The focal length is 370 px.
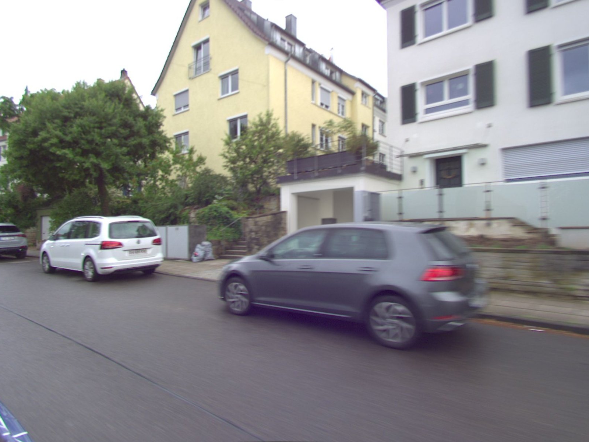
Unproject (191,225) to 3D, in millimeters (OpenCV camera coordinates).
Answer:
(-3795, 179, 13351)

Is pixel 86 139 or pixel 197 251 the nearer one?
pixel 197 251

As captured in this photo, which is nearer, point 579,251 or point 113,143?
point 579,251

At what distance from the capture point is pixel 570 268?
638cm

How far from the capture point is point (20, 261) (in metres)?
14.6

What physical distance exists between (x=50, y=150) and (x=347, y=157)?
14025 mm

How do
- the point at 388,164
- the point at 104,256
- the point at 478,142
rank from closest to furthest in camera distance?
the point at 104,256, the point at 478,142, the point at 388,164

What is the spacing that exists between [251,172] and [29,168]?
11.2 meters

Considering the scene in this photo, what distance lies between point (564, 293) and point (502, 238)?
626cm

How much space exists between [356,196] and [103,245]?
22.2 ft

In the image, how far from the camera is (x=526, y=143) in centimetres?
1181

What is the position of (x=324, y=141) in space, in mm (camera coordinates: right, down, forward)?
(1074, -2776, 13185)

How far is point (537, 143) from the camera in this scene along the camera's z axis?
11.6m

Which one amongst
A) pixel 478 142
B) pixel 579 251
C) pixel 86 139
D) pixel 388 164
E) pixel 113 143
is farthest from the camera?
pixel 113 143

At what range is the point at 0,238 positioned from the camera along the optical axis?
15.4 metres

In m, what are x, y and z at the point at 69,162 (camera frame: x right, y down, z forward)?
(-10.42, -2.62, 16.65)

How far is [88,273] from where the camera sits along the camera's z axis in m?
9.33

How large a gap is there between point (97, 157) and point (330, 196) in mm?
11199

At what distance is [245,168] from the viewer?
16.7m

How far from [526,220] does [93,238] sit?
36.6 ft

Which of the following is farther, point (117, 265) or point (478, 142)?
point (478, 142)

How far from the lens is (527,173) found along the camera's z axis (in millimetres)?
11781

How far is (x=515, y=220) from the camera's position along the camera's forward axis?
9508 millimetres
